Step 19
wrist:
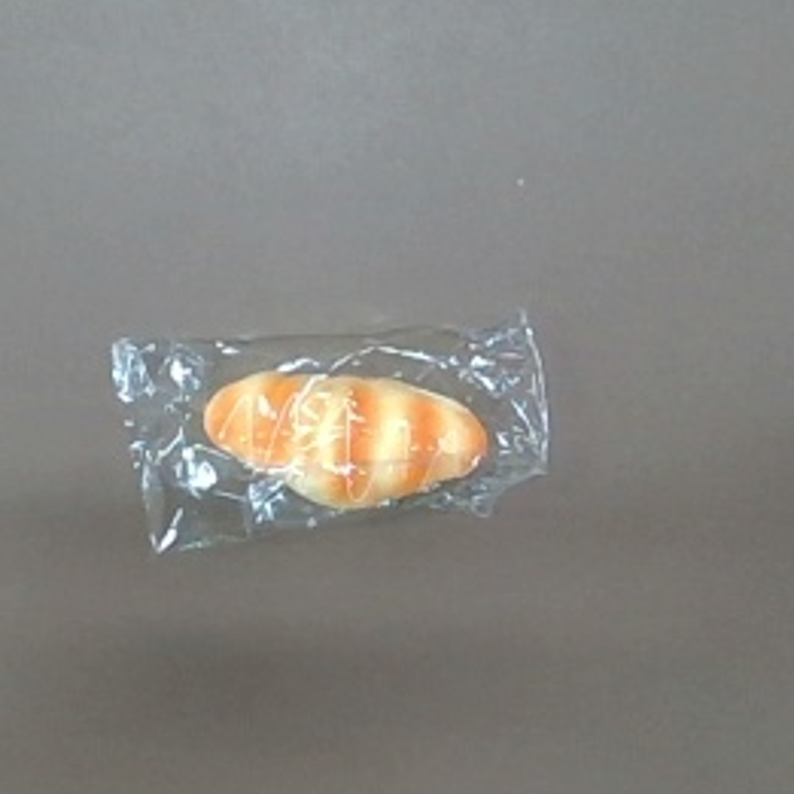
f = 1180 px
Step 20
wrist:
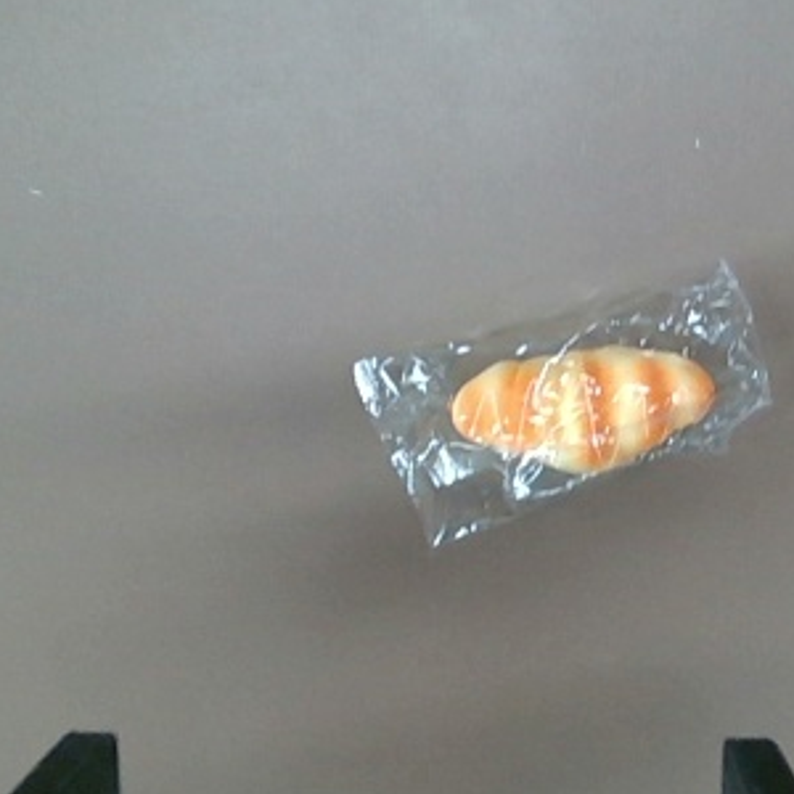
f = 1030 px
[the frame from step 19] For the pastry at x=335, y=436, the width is 67 mm.
